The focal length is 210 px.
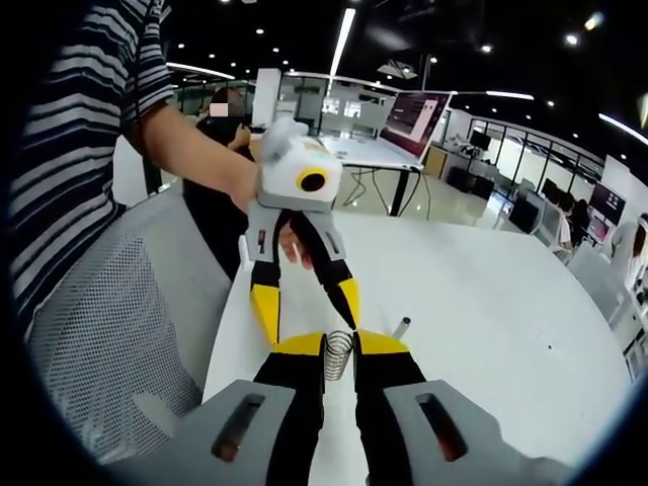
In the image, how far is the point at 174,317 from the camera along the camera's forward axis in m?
0.19

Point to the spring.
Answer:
[339, 359]

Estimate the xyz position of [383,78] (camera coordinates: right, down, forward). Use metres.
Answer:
(1.275, -4.076, 4.183)

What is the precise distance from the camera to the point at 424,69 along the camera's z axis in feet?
1.79

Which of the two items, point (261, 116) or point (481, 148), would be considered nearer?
point (481, 148)

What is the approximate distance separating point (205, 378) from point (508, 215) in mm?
5051

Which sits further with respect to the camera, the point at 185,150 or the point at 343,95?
the point at 343,95

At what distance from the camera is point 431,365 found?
228mm

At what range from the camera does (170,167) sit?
22.2 centimetres

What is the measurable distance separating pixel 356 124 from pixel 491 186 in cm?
357.6

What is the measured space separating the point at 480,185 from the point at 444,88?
2.73 metres

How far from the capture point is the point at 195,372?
18.8 centimetres

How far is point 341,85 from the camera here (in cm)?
429.3

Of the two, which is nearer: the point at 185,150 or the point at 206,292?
the point at 185,150

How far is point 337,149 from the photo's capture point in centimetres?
59.5

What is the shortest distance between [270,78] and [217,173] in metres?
5.44

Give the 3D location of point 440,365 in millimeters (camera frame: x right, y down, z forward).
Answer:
(146, 169, 227)

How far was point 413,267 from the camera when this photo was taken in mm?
407
